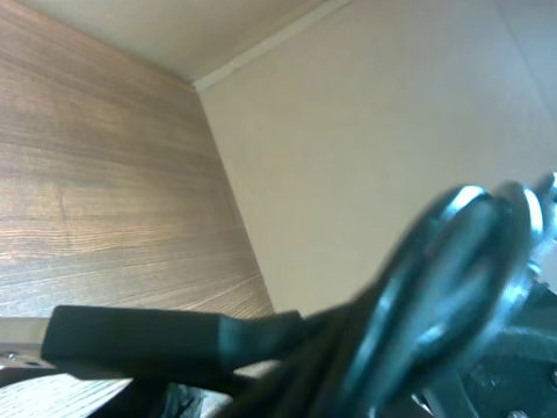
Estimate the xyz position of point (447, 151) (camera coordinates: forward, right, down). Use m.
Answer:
(0.750, 0.334, -0.114)

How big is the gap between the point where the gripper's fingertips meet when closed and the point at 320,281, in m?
0.78

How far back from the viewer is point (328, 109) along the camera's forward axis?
33.01 inches

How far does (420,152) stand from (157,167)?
20.53 inches

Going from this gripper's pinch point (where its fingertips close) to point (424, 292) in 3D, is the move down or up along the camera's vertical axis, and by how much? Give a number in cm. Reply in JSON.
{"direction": "up", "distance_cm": 1.7}

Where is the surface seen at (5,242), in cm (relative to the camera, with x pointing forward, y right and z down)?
(40.5, -30.2, 3.6)

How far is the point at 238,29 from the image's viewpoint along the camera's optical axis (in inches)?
32.21

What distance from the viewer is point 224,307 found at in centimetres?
72.4

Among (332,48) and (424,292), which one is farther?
(332,48)

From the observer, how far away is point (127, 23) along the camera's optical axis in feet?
2.24

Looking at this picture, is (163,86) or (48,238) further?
(163,86)

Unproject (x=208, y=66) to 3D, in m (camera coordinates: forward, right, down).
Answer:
(0.909, -0.171, -0.345)

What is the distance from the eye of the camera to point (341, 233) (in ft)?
2.74

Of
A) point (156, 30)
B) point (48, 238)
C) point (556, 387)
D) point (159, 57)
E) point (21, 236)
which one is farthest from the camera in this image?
point (159, 57)

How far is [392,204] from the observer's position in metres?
0.79

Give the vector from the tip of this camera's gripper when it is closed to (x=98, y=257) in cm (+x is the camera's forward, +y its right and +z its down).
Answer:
(41.1, -24.3, 3.2)

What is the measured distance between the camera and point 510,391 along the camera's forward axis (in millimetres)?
130

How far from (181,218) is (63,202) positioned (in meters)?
0.24

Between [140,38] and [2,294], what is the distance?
55.0 centimetres

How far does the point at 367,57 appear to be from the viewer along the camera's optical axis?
2.634 feet

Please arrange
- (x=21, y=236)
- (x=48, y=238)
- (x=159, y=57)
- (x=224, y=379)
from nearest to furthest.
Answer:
(x=224, y=379) < (x=21, y=236) < (x=48, y=238) < (x=159, y=57)

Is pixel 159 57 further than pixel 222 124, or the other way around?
pixel 222 124

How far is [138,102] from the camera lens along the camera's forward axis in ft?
2.37

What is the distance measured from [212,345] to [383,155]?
0.77 metres

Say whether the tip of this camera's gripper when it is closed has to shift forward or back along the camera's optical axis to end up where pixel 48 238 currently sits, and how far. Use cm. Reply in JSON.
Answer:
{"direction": "forward", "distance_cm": 35.6}

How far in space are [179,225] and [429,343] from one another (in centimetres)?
65.0

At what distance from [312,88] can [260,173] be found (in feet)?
0.75
